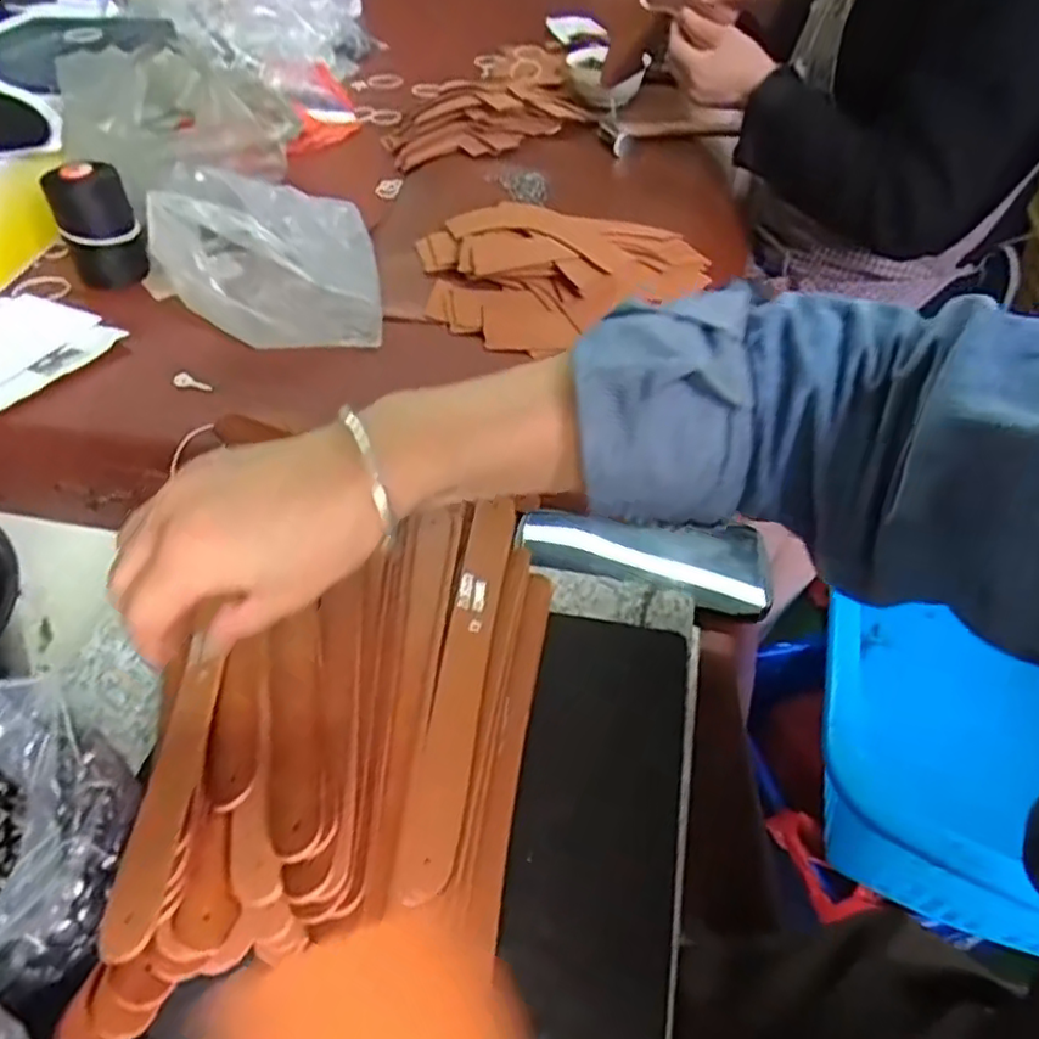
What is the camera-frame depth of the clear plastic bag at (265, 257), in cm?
70.9
